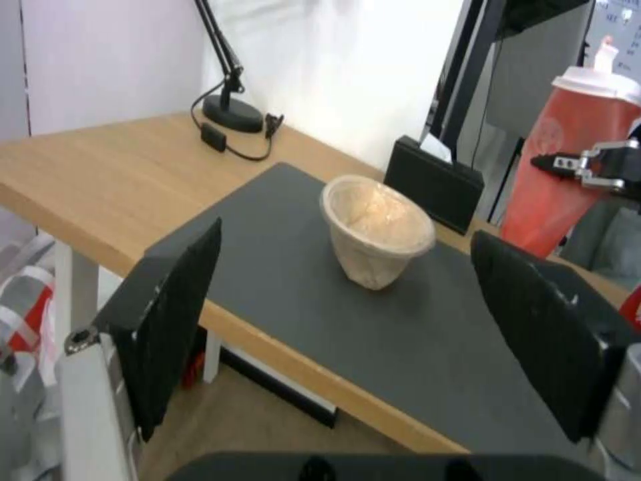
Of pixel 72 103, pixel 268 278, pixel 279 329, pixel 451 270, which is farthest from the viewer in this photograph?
pixel 72 103

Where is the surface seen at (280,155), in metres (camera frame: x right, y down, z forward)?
(-0.087, -0.142, 0.716)

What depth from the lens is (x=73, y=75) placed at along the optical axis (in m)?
0.842

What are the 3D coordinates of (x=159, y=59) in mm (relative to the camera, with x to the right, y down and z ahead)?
(-470, -401, 944)

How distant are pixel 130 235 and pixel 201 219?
84 mm

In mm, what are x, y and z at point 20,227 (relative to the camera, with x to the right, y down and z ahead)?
(-791, -28, 848)

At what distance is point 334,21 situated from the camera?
2.789 feet

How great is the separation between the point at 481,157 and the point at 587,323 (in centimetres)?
314.8

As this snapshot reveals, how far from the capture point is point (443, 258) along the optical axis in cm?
56.5

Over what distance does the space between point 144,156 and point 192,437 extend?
2.604ft

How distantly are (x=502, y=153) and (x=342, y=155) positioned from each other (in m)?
2.463

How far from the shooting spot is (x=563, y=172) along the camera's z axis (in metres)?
0.424

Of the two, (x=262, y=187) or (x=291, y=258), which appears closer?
(x=291, y=258)

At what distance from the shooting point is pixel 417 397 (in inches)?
12.46

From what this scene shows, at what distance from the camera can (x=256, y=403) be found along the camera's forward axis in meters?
1.210

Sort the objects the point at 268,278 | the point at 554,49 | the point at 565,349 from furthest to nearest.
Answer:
1. the point at 554,49
2. the point at 268,278
3. the point at 565,349

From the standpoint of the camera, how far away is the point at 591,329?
0.255ft

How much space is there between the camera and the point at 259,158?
25.51 inches

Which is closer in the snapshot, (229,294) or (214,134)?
(229,294)

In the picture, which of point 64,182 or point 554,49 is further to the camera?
point 554,49

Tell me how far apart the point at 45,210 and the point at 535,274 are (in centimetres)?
46.8

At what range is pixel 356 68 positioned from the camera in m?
0.861

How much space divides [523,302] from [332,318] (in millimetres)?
278
